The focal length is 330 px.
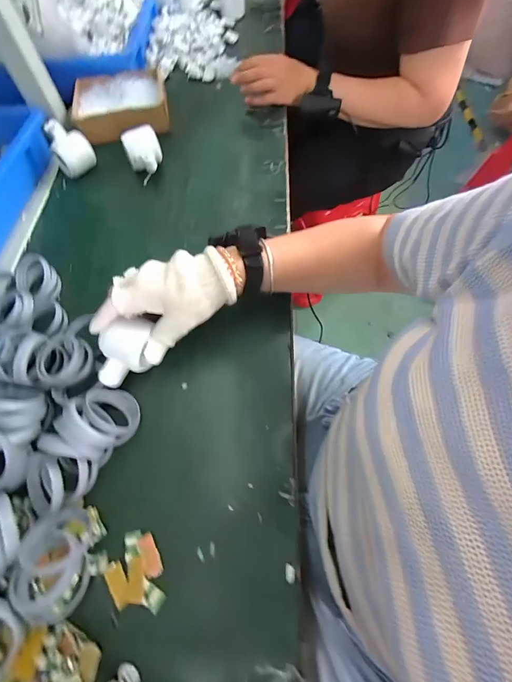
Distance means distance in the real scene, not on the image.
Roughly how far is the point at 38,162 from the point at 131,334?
400 mm

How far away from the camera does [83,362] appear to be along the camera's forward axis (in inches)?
14.45

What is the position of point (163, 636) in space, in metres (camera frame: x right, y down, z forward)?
(-0.081, 0.246, 0.291)

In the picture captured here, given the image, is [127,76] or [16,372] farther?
[127,76]

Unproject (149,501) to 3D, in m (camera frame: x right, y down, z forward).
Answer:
(-0.110, 0.157, 0.331)

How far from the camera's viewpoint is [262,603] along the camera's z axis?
0.30 meters

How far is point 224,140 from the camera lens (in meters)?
0.57

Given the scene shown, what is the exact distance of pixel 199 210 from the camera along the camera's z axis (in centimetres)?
51.3

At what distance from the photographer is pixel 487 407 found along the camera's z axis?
0.675 feet

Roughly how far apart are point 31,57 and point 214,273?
53.8 centimetres

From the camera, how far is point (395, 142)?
75.1 cm

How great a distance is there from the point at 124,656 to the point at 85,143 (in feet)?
2.19

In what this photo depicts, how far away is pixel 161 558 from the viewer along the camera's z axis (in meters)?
0.31

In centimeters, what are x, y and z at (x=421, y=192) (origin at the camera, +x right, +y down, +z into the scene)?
(50.3, -47.0, 102.6)

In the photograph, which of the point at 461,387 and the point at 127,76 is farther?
the point at 127,76

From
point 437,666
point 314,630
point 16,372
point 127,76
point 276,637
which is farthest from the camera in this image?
point 127,76

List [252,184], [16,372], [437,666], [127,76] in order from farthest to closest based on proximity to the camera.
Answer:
[127,76], [252,184], [16,372], [437,666]

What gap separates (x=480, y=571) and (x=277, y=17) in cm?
108.5

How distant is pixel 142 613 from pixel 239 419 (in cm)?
18.3

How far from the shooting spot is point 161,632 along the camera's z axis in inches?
11.47

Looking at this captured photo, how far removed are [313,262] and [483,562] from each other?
0.886ft

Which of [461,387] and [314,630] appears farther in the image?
[314,630]

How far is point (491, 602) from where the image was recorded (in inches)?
7.31
